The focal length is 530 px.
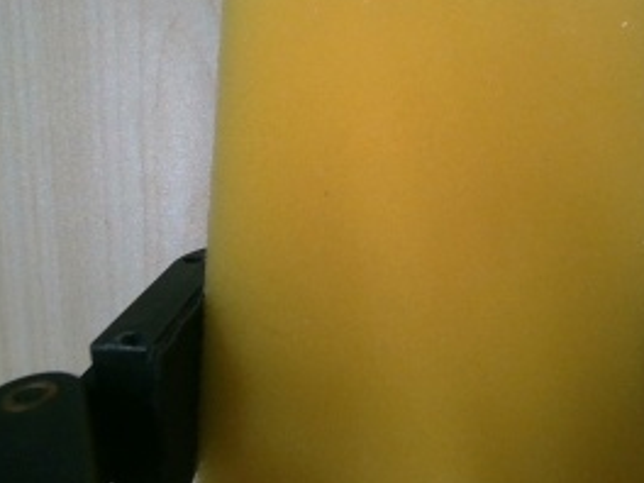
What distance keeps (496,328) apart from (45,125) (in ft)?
0.400

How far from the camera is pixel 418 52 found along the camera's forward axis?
6.5cm

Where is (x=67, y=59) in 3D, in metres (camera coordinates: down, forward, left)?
(-0.045, 0.137, 0.063)

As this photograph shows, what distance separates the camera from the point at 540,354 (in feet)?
0.198

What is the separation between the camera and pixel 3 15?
0.141 metres

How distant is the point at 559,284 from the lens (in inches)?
2.38

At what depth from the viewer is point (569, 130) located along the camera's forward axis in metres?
0.062

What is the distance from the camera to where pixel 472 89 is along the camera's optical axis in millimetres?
64

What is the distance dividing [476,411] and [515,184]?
0.027 m

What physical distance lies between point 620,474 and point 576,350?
0.016 meters

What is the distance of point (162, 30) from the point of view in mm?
135

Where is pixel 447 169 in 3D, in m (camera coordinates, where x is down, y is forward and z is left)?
(-0.009, 0.063, -0.015)

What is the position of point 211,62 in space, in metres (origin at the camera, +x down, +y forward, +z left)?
(-0.044, 0.132, 0.027)

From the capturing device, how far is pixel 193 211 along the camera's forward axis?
129mm

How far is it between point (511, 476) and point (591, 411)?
0.48 inches

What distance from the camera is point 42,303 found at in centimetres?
13.0
